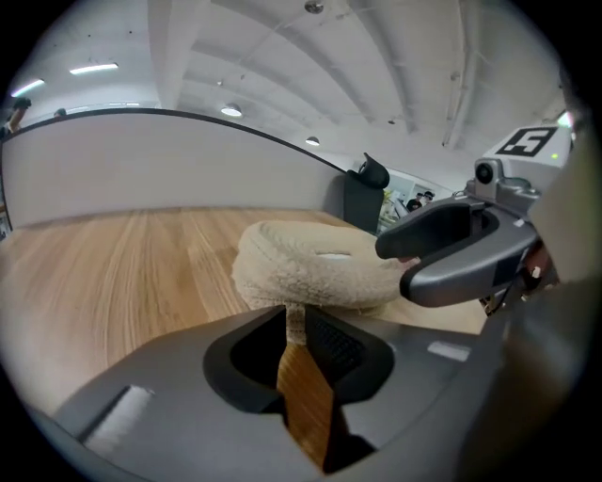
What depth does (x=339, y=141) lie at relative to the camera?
5.12 metres

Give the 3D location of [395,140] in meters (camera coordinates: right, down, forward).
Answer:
(3.408, -3.479, 3.834)

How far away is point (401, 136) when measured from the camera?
3.65 meters

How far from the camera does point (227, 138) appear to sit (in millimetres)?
331

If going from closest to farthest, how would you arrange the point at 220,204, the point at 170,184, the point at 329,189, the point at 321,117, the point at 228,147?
the point at 170,184 → the point at 228,147 → the point at 220,204 → the point at 329,189 → the point at 321,117

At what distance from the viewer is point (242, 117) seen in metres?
4.99

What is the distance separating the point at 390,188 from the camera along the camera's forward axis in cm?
521.6

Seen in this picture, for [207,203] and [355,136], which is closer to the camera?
[207,203]

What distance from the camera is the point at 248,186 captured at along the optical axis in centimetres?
45.4

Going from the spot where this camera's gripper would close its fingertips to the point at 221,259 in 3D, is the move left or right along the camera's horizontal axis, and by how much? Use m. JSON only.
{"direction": "left", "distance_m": 0.128}

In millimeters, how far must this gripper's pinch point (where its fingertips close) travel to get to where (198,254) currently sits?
188

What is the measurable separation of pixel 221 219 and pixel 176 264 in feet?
0.60

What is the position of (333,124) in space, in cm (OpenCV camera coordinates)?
(145.7, -482.2, 493.1)

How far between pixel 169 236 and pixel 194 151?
0.813 feet

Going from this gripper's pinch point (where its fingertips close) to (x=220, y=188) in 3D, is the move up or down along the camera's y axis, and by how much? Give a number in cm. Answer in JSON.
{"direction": "up", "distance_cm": 20.9}

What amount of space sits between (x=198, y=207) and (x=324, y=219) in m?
0.47

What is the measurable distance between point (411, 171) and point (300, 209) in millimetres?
5537

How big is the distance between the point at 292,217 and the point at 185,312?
41.2cm

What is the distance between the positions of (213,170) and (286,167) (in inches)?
10.64

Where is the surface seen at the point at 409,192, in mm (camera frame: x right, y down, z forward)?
(4556, -1927, 4818)

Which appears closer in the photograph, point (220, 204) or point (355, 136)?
point (220, 204)

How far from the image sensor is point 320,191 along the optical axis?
28.31 inches

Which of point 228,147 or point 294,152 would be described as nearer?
point 228,147

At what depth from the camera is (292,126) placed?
5648 mm

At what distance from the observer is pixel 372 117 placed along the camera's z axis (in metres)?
3.65

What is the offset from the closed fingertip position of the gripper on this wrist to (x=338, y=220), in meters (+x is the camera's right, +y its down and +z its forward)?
(0.178, -0.141, 0.542)

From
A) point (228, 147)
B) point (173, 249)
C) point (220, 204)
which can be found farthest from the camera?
point (220, 204)
